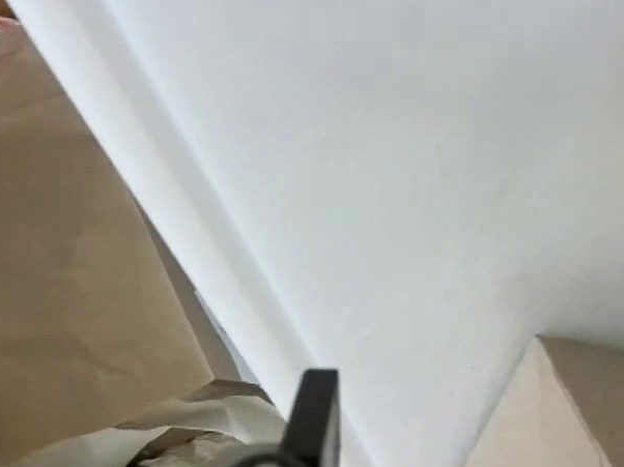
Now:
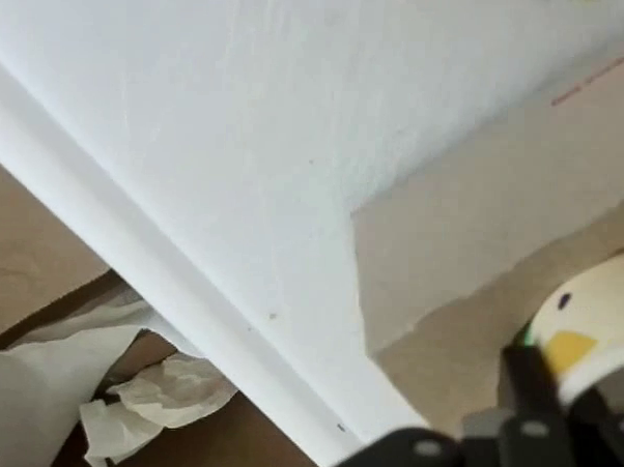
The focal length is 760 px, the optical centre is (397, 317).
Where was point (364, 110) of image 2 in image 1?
[523, 337]
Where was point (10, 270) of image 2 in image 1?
[118, 369]
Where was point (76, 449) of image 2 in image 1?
out of view
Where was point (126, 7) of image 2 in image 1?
[374, 252]
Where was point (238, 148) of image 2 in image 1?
[420, 353]
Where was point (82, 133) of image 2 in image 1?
[306, 329]
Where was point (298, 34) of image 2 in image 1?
[492, 283]
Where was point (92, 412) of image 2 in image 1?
out of view
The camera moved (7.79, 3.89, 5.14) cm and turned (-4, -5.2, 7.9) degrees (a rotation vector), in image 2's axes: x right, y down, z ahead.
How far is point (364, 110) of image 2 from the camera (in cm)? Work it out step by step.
Same point in image 1: (523, 337)
Lens distortion: small
With the camera's turn undone = (523, 337) rotated by (4, 5.2, -7.9) degrees = (593, 261)
Parallax in x = 593 − 364 = 229 px
Pixels from centre = 593 − 397 = 196 px
Depth = (focal length × move right − pixels from centre × move ahead) ÷ parallax = (760 × 7.79 − 196 × 5.14) ÷ 229 = (5920.4 − 1007.44) ÷ 229 = 4912.96 ÷ 229 = 21.5 cm
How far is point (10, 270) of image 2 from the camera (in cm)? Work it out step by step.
Same point in image 1: (118, 369)
Lens distortion: small
With the camera's turn undone = (118, 369) rotated by (4, 5.2, -7.9) degrees = (200, 347)
Parallax in x = 200 − 10 = 190 px
Pixels from centre = 200 − 397 = -197 px
Depth = (focal length × move right − pixels from centre × move ahead) ÷ parallax = (760 × 7.79 − (-197) × 5.14) ÷ 190 = (5920.4 − (-1012.58)) ÷ 190 = 6932.98 ÷ 190 = 36.5 cm
